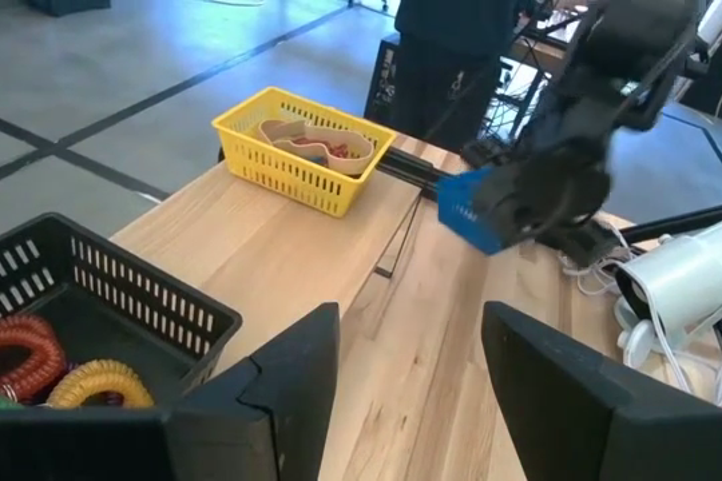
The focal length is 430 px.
(1) If the gripper needs to reach the yellow roll, does it go right or left from the camera's viewpoint?
Solution: Left
(2) If the gripper visits the red coil and then comes home, is the homeward part of the trip rightward as seen from the wrist camera?
Solution: Yes
(3) Hooking the yellow roll and towing it rightward across the picture would take it which way, toward the centre or away from the centre?
Solution: Toward the centre
